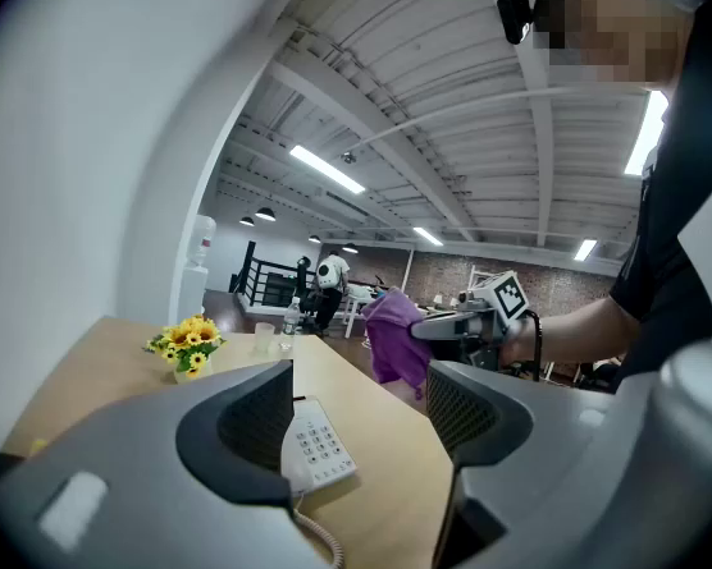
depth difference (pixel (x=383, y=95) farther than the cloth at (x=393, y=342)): 1191 millimeters
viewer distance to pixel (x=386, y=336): 283 millimeters
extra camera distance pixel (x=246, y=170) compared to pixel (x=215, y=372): 3500 millimeters
